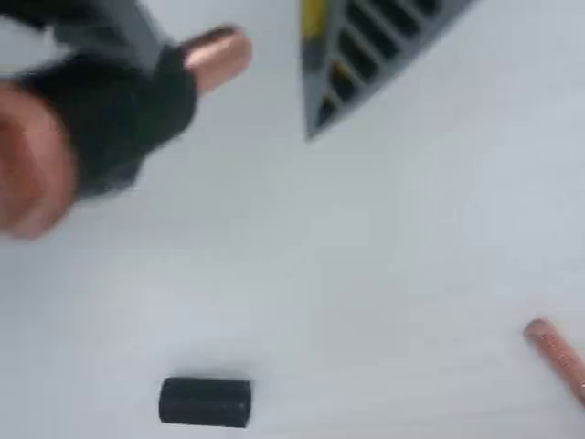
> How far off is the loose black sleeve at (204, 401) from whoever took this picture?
Roughly 0.233 meters
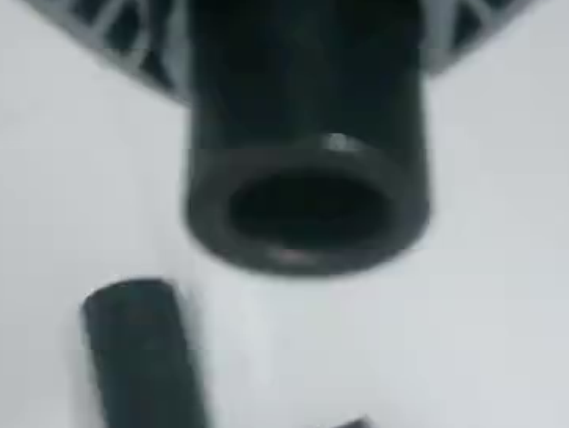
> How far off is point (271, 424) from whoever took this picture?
Roughly 0.289 meters
